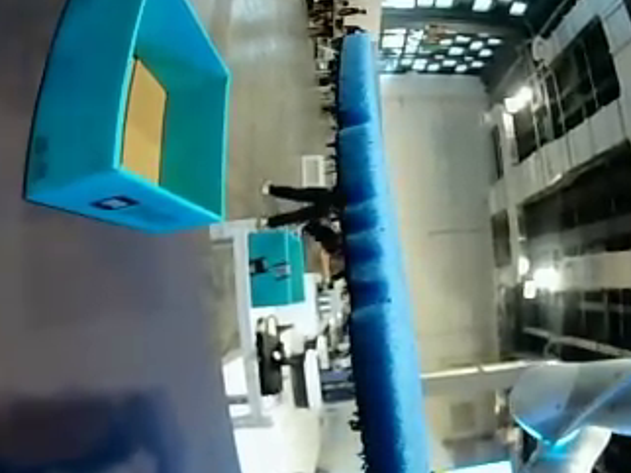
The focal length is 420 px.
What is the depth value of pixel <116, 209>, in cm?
Close to 51.9 cm.
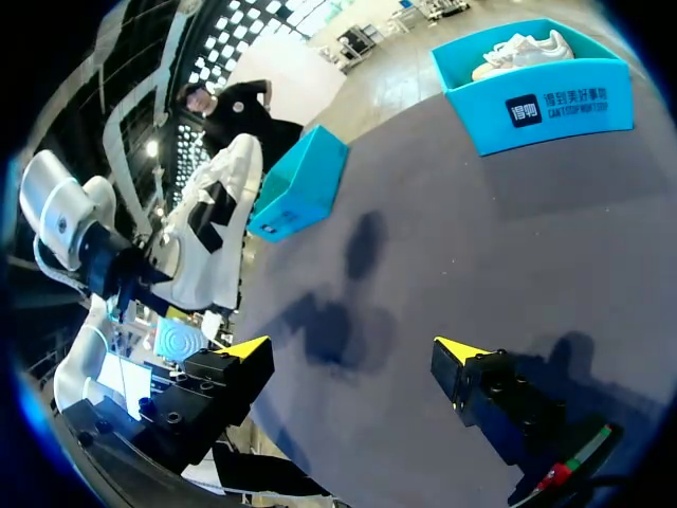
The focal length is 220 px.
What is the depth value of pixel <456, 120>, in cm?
Close to 39.4 cm.
